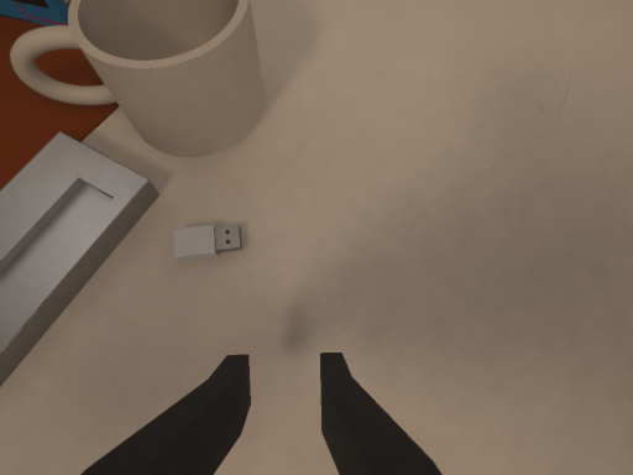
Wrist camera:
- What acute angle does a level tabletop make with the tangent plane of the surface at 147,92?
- About 89 deg.
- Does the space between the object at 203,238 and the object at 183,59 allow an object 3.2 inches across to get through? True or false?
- False.
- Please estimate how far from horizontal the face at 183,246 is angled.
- About 1 deg.
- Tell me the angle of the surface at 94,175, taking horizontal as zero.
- About 0 deg.
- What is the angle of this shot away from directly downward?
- About 24 deg.
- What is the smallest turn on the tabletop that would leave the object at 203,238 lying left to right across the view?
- About 8 deg.
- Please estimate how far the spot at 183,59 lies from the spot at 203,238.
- About 3.1 inches.
